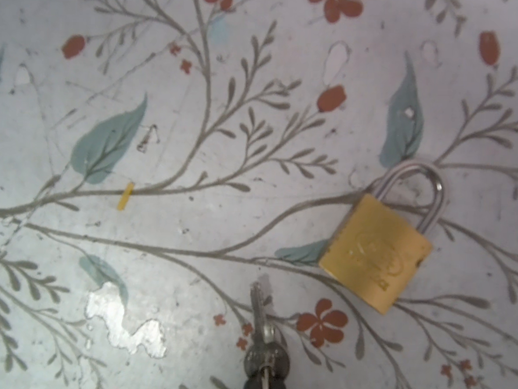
Where would you grab the brass padlock at pixel (377, 252), its right or left side, to pull it out toward the nearest side edge of the image?
right
Which word wrongly describes where the small silver key at pixel (257, 313) is relative to the brass padlock at pixel (377, 252), right or left?
right
